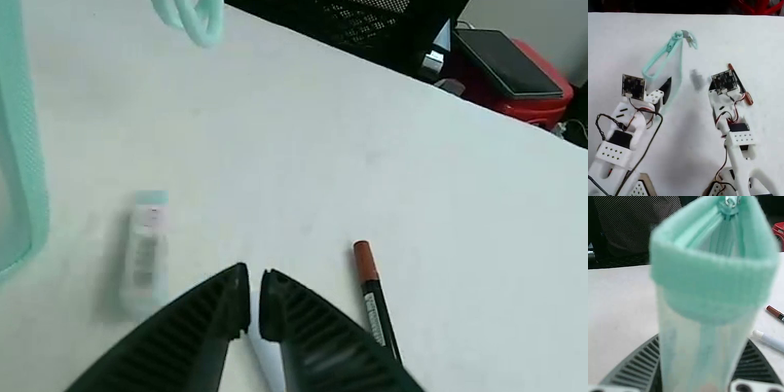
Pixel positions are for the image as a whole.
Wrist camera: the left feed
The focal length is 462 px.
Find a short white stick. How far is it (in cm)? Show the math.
Location: (146, 252)
Edges: (124, 255), (165, 255)
Span in the image = 165 − 124 = 41 px
Actual span ≈ 1.9 cm
Depth = focal length × actual span / span in the image = 462 × 1.9 / 41 = 21.4 cm
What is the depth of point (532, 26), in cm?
195.4
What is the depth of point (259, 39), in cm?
33.7
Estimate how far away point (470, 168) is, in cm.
32.7
